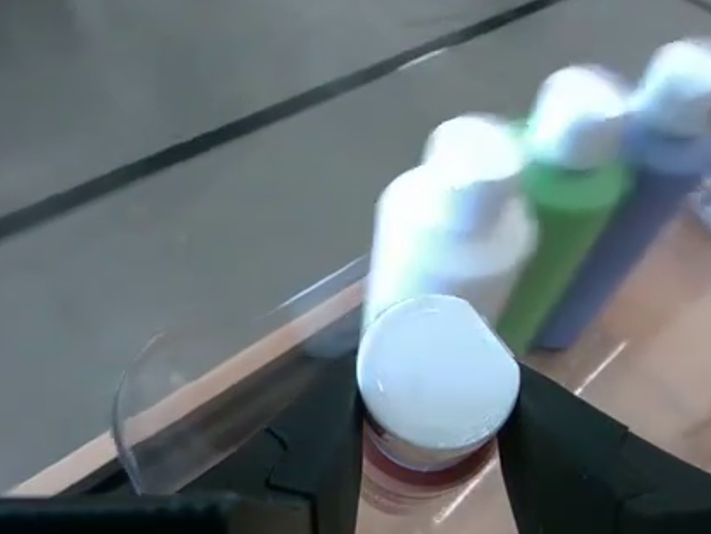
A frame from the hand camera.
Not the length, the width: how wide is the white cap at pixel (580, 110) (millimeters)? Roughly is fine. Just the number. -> 29
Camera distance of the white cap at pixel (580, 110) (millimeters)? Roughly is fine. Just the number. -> 171
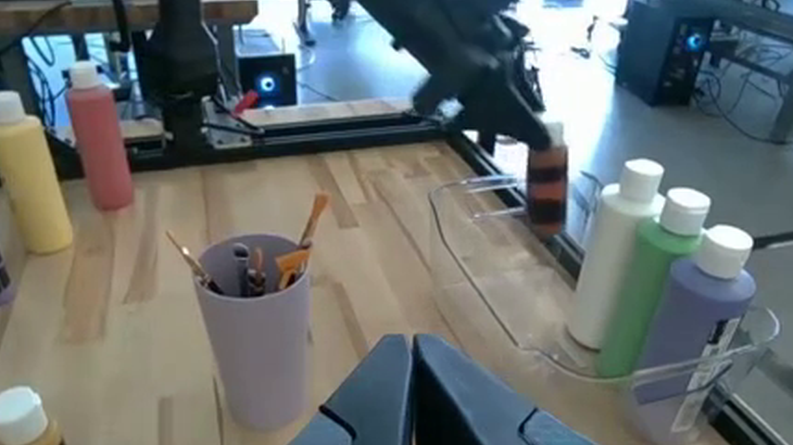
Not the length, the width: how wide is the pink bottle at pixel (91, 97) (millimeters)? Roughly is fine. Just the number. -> 47
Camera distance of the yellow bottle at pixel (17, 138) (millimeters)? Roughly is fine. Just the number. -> 557
